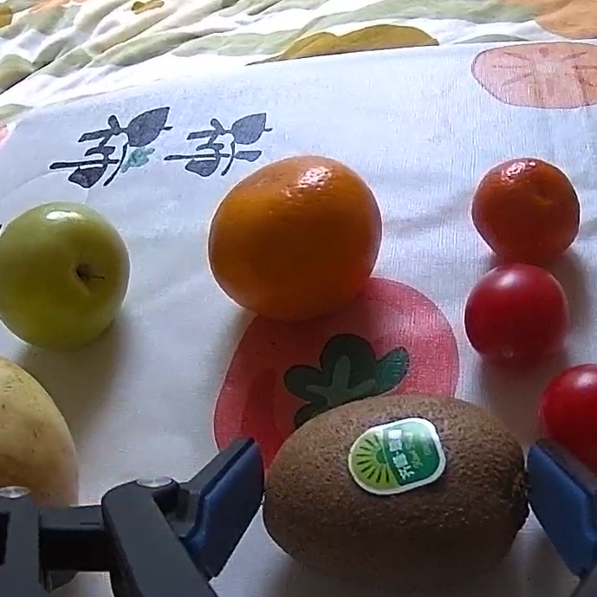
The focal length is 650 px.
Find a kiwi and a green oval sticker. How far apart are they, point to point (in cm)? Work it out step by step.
Kiwi: pixel (450, 529), depth: about 13.2 cm
Green oval sticker: pixel (398, 455), depth: about 13.9 cm
Gap in the image plane: about 1.9 cm
Depth gap = 13.9 - 13.2 = 0.7 cm
Distance = sqrt(gap in the image plane^2 + depth gap^2) = sqrt(1.9^2 + 0.7^2) = 2.0 cm
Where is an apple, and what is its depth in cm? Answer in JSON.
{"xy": [61, 263], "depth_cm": 20.0}
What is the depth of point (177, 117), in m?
0.333
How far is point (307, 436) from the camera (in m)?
0.152
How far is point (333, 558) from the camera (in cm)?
13.8
